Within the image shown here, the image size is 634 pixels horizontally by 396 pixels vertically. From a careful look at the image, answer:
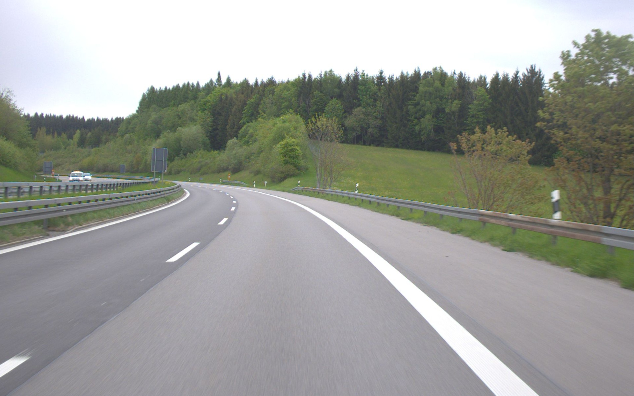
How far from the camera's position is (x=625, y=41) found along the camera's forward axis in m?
39.7

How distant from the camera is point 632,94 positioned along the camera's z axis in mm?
39297

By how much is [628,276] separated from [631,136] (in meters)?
22.9

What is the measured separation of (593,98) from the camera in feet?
128

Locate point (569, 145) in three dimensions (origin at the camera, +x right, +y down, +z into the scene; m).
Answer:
(9.38, -1.79, 41.70)

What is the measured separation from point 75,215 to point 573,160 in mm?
18408

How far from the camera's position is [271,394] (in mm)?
7913

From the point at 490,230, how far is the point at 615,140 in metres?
10.8

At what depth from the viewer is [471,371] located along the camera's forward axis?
8.86m

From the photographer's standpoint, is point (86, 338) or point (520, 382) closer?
point (520, 382)

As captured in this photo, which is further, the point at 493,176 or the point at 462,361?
the point at 493,176

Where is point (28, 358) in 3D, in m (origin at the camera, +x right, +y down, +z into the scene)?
(-2.39, 1.37, 9.46)

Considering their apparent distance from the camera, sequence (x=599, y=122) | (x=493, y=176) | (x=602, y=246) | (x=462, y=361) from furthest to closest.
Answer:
(x=493, y=176)
(x=599, y=122)
(x=602, y=246)
(x=462, y=361)

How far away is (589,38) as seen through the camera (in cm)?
4102

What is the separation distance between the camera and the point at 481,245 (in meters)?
25.6

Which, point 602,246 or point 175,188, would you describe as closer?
point 602,246

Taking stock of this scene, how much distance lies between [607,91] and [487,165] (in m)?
25.7

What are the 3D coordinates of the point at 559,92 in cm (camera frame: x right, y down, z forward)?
(894, -370, 4137)

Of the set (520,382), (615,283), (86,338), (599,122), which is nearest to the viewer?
(520,382)

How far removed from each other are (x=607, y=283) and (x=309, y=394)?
956cm

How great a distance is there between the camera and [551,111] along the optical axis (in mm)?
42143

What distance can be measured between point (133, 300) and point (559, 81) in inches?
1248

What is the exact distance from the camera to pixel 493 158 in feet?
214
